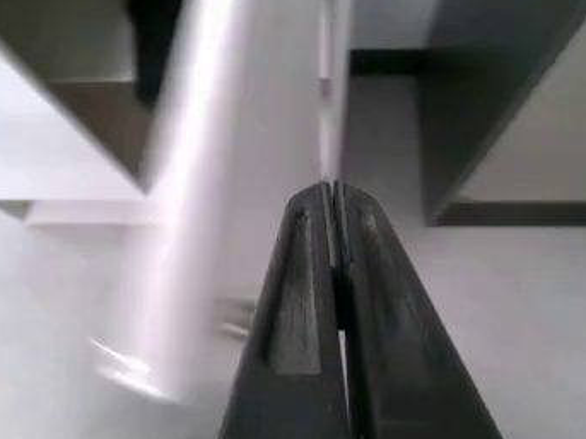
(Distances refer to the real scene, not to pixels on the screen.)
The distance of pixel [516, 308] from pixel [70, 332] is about 79.3 centimetres.
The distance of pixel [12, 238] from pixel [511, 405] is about 94.0 centimetres.
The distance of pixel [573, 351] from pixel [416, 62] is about 58.0 centimetres.
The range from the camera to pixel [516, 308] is 97.4 centimetres.
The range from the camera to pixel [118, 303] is 100.5 centimetres.
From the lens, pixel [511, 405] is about 94.3 centimetres away.
